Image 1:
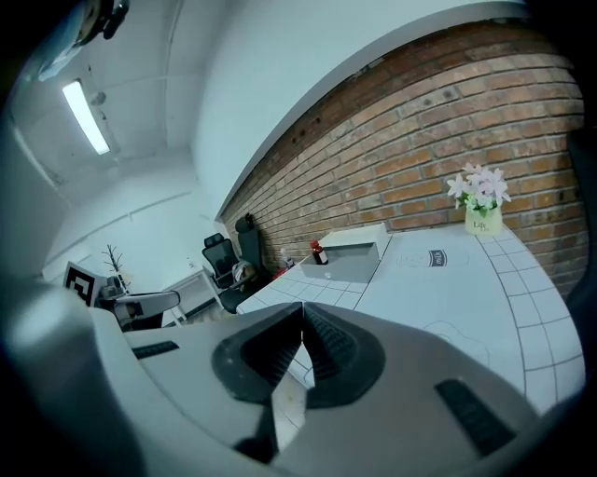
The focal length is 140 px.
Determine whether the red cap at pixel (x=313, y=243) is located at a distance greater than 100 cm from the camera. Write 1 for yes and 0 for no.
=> 0
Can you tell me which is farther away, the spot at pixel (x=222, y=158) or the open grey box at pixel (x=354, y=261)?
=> The spot at pixel (x=222, y=158).
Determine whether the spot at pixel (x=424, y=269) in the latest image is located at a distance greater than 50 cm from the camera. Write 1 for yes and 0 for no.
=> 0
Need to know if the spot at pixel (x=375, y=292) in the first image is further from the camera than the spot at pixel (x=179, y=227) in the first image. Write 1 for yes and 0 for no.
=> 0
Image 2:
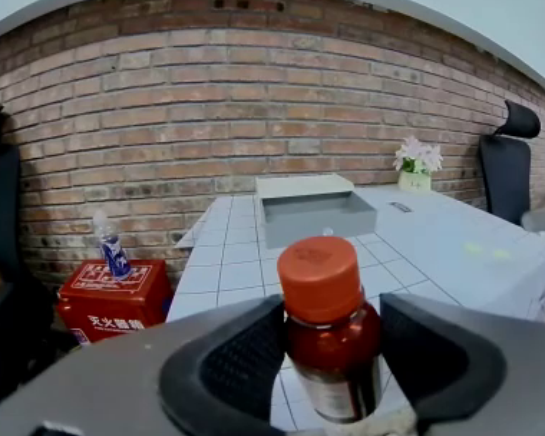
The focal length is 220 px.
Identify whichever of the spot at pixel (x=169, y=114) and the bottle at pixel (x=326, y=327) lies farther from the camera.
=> The spot at pixel (x=169, y=114) is deeper.
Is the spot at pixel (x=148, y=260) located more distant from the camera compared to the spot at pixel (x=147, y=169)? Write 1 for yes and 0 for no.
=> 1
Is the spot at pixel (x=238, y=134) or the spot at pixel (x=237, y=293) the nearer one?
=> The spot at pixel (x=237, y=293) is closer to the camera.
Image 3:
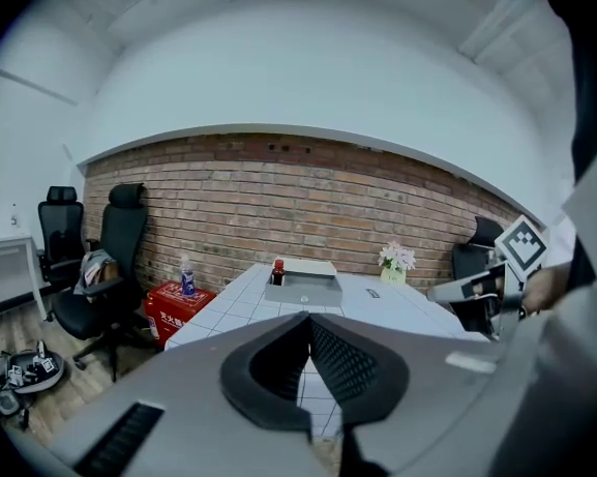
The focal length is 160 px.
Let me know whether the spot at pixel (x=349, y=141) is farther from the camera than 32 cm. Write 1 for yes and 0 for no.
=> 1
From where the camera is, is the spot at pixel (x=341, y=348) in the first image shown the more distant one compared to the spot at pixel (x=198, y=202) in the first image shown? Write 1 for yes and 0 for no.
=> 0
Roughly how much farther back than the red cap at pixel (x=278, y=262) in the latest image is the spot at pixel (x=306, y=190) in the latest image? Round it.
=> About 26 cm further away.
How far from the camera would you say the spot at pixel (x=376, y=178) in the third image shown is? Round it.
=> About 75 cm from the camera.
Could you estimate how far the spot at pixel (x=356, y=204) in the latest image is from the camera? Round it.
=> It's roughly 77 cm from the lens.
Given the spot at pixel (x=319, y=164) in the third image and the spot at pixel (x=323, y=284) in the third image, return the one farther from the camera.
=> The spot at pixel (x=319, y=164) in the third image sits farther back.
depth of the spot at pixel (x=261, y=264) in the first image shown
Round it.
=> Approximately 136 cm.
